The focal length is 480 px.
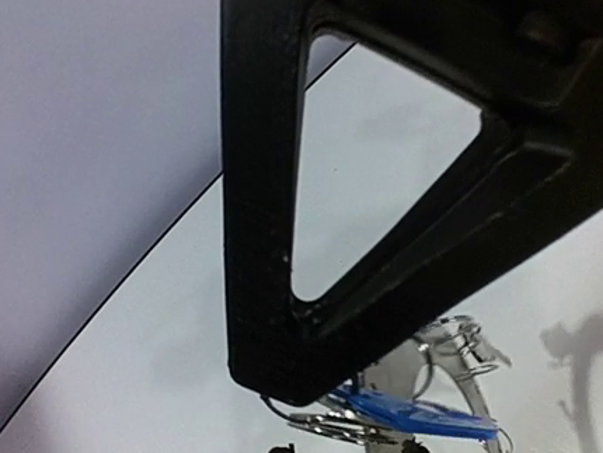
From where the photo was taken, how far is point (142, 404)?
1.500 feet

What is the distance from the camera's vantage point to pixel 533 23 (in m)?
0.049

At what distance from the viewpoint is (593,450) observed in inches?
9.33

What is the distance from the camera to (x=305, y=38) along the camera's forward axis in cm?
5.3

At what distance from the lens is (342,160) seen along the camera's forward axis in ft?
1.742

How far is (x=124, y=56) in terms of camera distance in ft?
1.765

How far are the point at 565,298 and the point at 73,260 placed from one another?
567 millimetres

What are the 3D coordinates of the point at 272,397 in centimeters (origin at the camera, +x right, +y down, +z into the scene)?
(-0.5, 3.1, 8.4)

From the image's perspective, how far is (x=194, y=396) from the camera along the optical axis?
43.2cm

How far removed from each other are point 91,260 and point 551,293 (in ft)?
1.796

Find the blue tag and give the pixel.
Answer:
[421,413]

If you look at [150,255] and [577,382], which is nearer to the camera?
[577,382]

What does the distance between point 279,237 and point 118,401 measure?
19.38 inches

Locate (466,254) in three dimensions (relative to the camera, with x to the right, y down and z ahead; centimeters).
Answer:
(2.4, 0.4, 6.6)

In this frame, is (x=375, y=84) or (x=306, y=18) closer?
(x=306, y=18)

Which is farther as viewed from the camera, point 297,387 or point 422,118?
point 422,118

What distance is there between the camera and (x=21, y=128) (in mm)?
495

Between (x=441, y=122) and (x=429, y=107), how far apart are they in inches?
1.31
